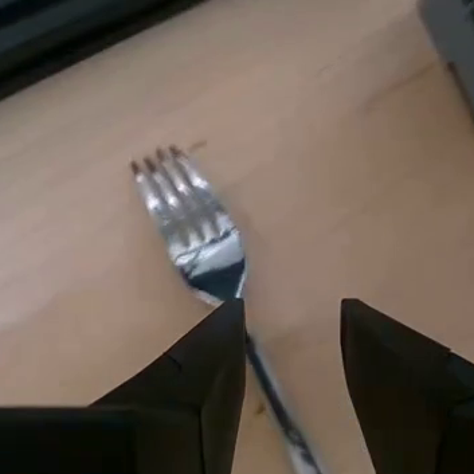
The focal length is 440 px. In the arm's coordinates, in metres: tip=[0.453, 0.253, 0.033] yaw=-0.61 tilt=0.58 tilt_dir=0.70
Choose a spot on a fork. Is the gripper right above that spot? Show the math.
Fork: pixel (192, 230)
Going straight down, the gripper lands at: (273, 325)
Error right in the picture ≈ -0.026 m
Error up in the picture ≈ 0.028 m
Picture right, in the arm's axes = (cos(yaw), sin(yaw)) = (cos(-0.61), sin(-0.61)) = (0.820, -0.573)
Picture up, in the arm's axes = (-sin(yaw), cos(yaw)) = (0.573, 0.820)
Move = error right × picture right + error up × picture up = -0.026 × (0.820, -0.573) + 0.028 × (0.573, 0.820) = (-0.005, 0.038) m
Goal = tip + move = (0.453, 0.253) + (-0.005, 0.038) = (0.448, 0.291) m
Length of the move = √((-0.005)² + 0.038²) = 0.038 m
Lined up (within 0.02 m)? 0.038 ≥ 0.02, so no
